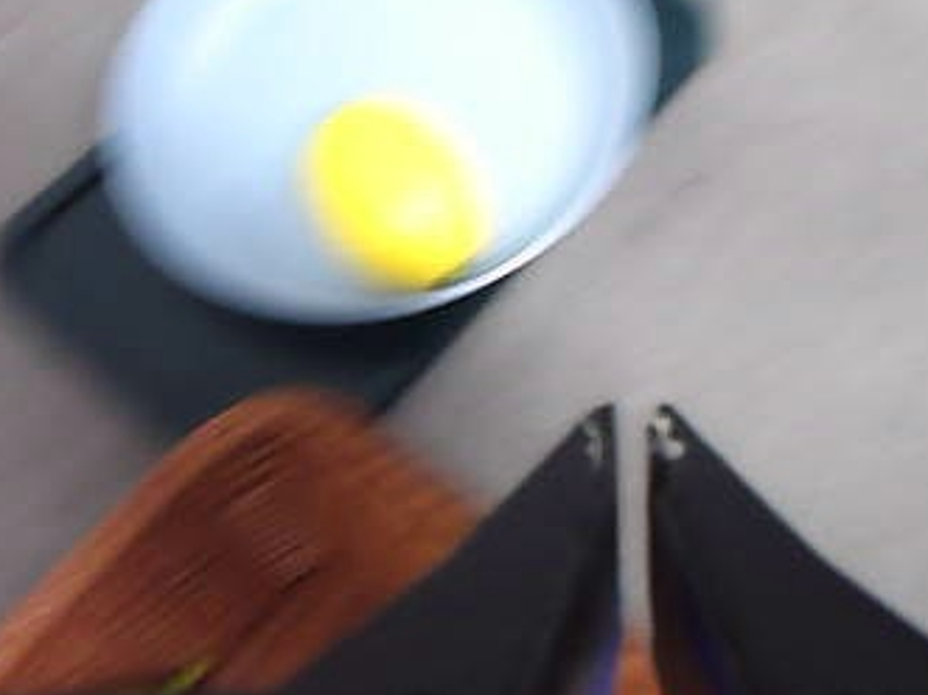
Question: i wonder if the lemon is wider than 3cm
Answer: yes

